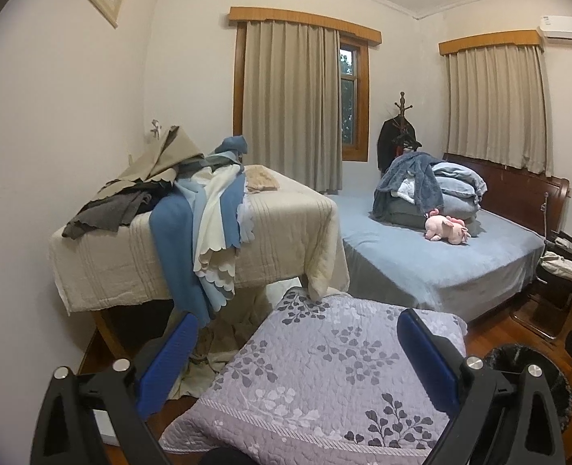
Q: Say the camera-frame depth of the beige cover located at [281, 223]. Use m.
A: The camera is 0.76 meters from the beige cover located at [281, 223].
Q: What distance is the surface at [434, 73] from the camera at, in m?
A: Estimated at 2.46 meters.
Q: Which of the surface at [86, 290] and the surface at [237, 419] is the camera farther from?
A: My answer is the surface at [86, 290].
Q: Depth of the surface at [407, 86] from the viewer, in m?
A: Close to 2.66 meters.
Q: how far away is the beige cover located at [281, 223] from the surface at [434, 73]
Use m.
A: About 3.44 meters apart.
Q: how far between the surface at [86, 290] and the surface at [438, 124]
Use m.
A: Estimated: 3.78 meters.
